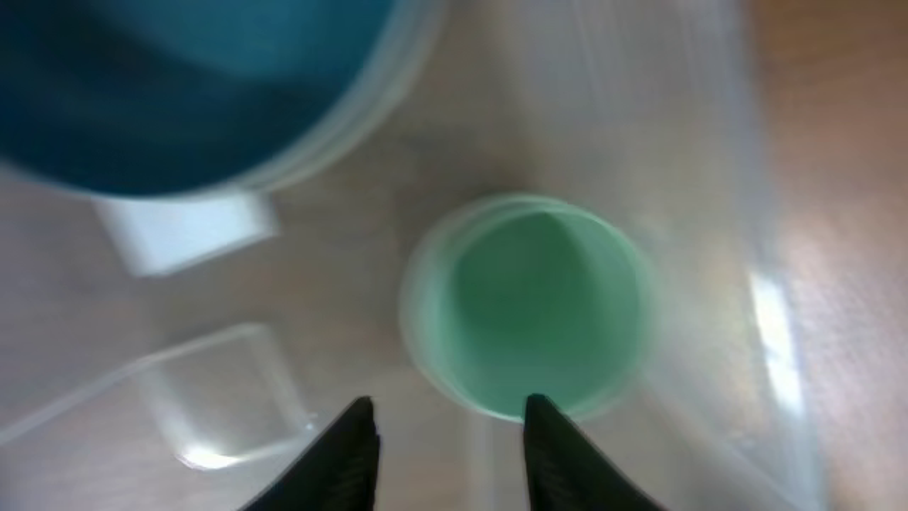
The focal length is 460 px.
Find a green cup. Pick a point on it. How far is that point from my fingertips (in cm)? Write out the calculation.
Where the fingertips would meet: at (450, 420), depth ≈ 9.5 cm
Green cup: at (525, 304), depth ≈ 24.5 cm
Forward = object depth − fingertip depth = 24.5 − 9.5 = 15.0 cm
Right of the fingertips ≈ 3.8 cm
Down from the fingertips ≈ -0.9 cm
Distance = √(forward² + right² + down²) = √(15.0² + 3.8² + (-0.9)²) = 15.5 cm
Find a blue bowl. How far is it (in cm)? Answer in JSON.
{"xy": [162, 91], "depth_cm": 19.5}
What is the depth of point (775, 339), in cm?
25.3
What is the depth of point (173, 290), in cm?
24.2
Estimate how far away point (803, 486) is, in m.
0.28
